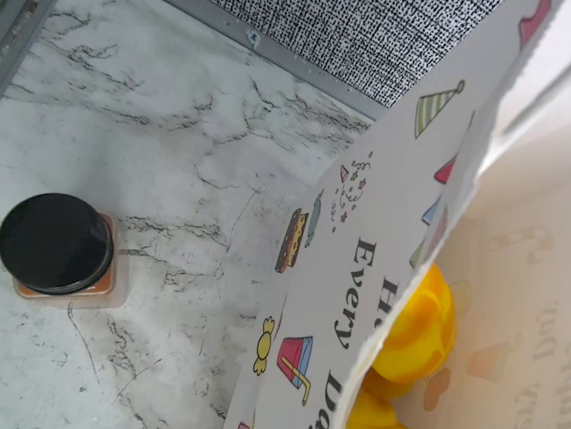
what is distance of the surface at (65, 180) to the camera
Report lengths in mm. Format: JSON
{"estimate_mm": 289}
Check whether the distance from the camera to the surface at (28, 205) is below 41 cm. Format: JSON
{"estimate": true}
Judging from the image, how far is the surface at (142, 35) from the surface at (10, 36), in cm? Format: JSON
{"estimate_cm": 10.3}
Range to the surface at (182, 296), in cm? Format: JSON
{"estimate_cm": 29.0}
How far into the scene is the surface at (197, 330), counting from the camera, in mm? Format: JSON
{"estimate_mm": 287}
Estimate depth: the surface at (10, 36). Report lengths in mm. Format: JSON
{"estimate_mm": 341}
